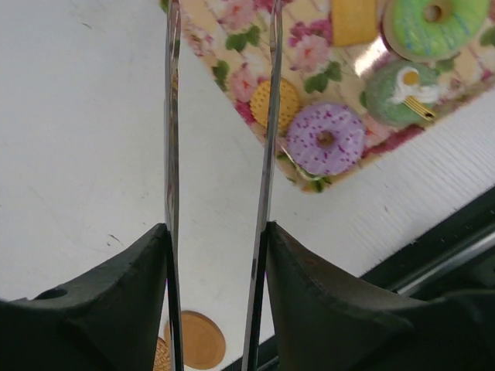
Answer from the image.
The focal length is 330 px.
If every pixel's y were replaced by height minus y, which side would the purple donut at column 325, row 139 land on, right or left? right
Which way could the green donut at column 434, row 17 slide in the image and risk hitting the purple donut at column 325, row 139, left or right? left
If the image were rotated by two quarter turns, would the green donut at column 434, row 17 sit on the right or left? left
